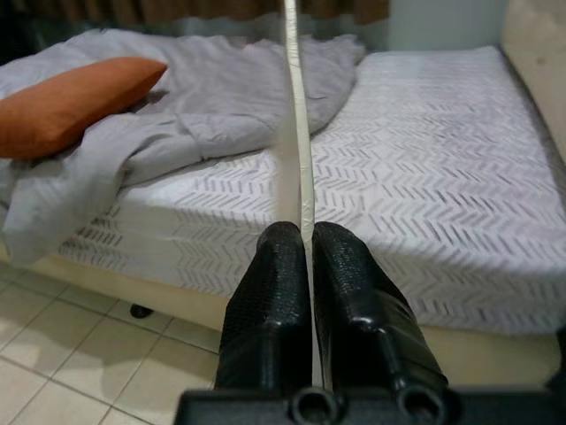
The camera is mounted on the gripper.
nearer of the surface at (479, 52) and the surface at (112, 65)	The surface at (112, 65)
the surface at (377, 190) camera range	56.3 centimetres
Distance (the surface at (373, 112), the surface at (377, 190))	30.8 centimetres
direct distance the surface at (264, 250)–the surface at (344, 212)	46.8 centimetres
